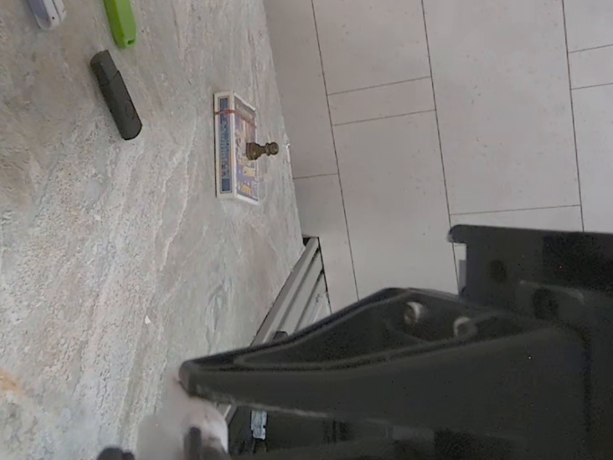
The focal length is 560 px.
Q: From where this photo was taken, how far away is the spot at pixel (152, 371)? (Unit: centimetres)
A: The depth of the spot at pixel (152, 371) is 35.0 centimetres.
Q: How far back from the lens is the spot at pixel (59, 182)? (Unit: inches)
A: Looking through the camera, the spot at pixel (59, 182) is about 10.5 inches away.
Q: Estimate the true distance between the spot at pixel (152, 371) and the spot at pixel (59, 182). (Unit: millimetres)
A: Going straight from the spot at pixel (152, 371) to the spot at pixel (59, 182) covers 136 millimetres.
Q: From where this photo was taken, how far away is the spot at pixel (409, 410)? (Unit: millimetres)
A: The camera sees the spot at pixel (409, 410) at a depth of 136 millimetres.
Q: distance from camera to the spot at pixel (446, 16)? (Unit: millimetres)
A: From where the picture was taken, the spot at pixel (446, 16) is about 656 millimetres away.
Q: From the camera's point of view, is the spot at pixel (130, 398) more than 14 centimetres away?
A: Yes.
